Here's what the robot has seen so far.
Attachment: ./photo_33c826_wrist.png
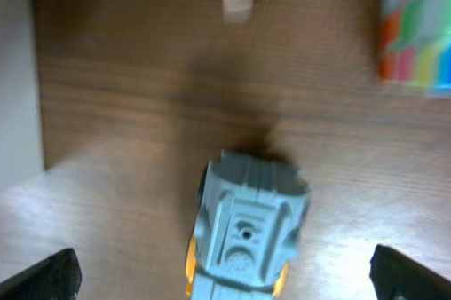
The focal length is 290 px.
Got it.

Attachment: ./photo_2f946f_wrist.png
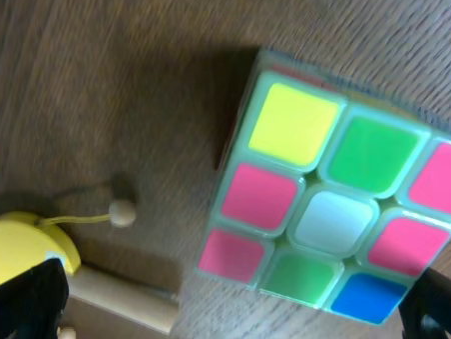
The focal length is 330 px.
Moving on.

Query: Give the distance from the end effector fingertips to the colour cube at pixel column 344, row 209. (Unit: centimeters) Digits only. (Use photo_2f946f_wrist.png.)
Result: 4.1
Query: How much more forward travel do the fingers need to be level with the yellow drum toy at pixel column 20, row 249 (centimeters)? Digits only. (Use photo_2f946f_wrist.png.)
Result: 4.9
